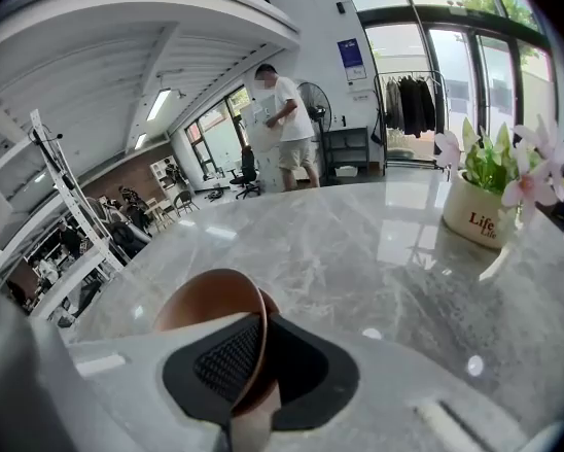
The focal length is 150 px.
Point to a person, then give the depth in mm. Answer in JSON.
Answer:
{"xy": [287, 105], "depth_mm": 1286}

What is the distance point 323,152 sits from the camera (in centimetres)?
217.2

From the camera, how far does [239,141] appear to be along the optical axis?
4037mm

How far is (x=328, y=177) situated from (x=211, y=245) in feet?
7.875

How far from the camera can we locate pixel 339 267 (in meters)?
0.198

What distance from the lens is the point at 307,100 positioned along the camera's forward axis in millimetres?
1756

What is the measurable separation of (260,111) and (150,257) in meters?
3.158

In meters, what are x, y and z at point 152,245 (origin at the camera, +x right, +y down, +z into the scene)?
(-0.436, 0.061, 0.424)

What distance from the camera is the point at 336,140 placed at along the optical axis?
256.9 cm

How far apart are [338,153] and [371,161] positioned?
59.8 centimetres

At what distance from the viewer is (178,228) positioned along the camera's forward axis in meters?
0.476

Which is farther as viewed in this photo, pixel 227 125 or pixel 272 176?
pixel 227 125

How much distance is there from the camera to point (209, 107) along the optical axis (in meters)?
3.741

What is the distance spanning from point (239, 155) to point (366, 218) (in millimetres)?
4776

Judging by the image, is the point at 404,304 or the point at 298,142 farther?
the point at 298,142

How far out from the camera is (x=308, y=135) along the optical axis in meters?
1.509

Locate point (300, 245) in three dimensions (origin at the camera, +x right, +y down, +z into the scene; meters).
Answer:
(0.030, 0.032, 0.252)

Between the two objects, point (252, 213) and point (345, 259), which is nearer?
point (345, 259)

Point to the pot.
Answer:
[479,213]
